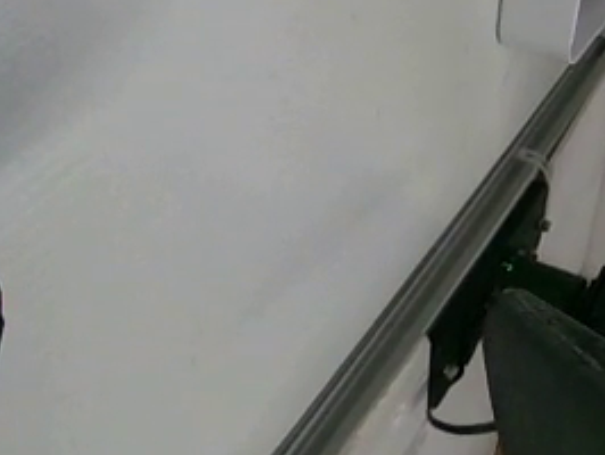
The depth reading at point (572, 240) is 88 cm.
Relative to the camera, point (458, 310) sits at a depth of 61 cm.
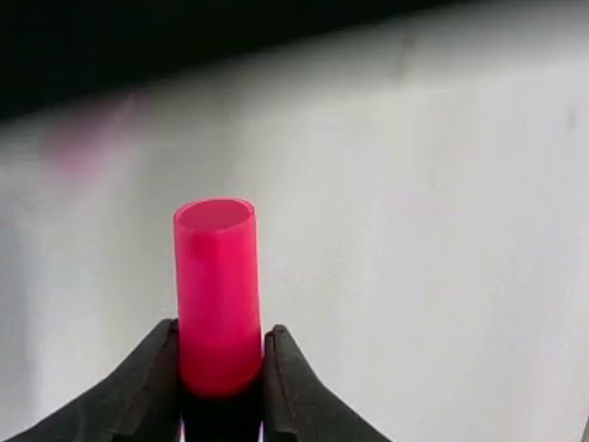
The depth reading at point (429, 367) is 47 cm.
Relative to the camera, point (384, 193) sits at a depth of 40 cm.
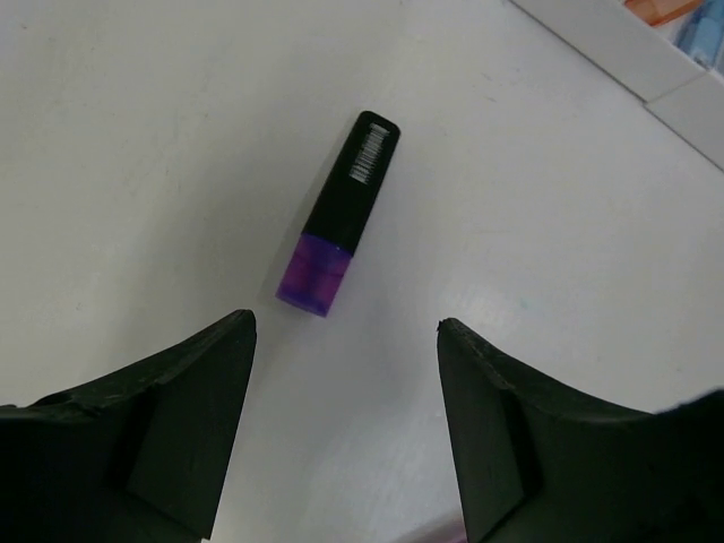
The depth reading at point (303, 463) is 21 cm.
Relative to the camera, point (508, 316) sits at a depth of 25 cm.
